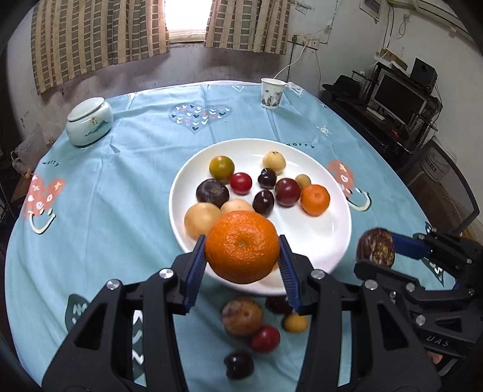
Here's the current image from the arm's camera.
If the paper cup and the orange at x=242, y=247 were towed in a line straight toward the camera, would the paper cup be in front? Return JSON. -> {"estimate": "no"}
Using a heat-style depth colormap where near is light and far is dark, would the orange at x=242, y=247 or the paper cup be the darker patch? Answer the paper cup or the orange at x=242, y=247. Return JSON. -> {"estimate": "the paper cup"}
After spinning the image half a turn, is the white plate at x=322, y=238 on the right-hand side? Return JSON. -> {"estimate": "no"}
